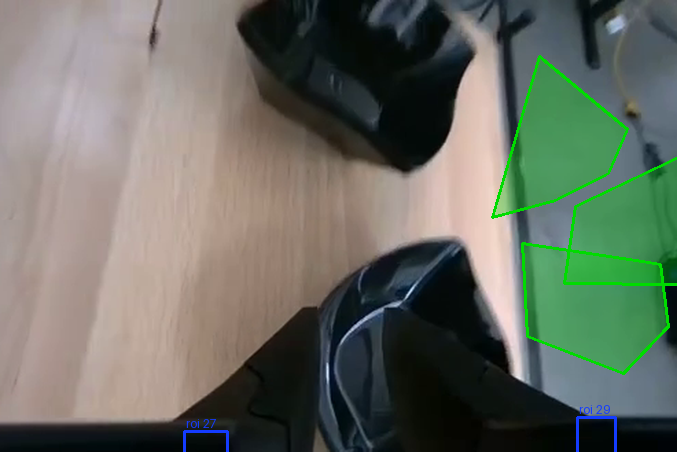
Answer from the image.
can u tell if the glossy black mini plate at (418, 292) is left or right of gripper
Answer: right
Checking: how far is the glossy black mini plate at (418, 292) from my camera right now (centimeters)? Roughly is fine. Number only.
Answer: 17
